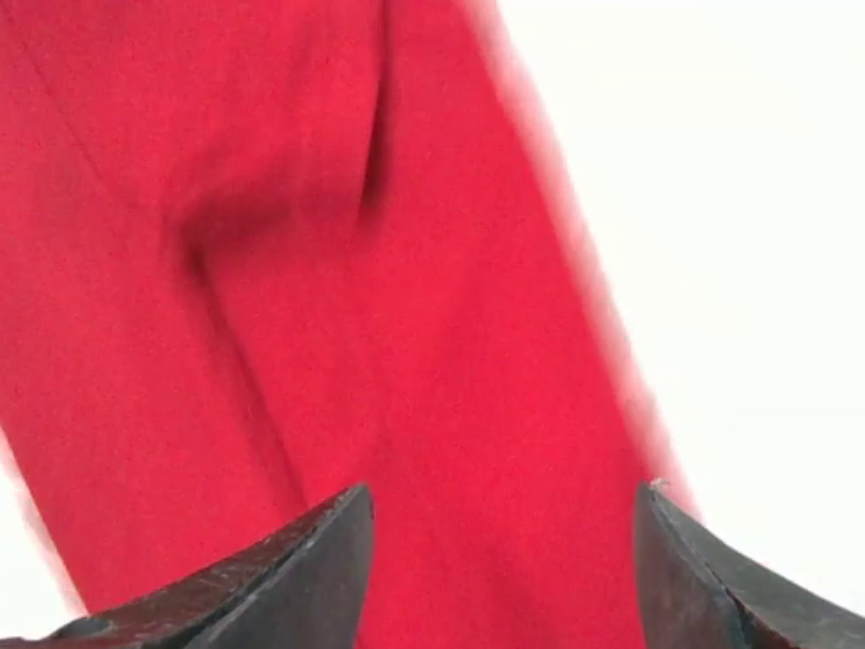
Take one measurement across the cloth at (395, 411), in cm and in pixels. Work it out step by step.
Actual size ≈ 26.3 cm
Edge pixels: (13, 450), (615, 389)
Size in pixels = √((615 - 13)² + (450 - 389)²) = 605 px
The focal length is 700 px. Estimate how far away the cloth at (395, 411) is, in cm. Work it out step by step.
Distance from the camera = focal length · actual size / size in pixels = 700 · 26.3 / 605 = 30.4 cm
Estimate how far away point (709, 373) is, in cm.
29.2
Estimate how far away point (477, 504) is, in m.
0.29
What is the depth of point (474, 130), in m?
0.27
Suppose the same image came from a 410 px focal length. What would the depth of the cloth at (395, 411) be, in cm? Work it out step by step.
Distance from the camera = focal length · actual size / size in pixels = 410 · 26.3 / 605 = 17.8 cm
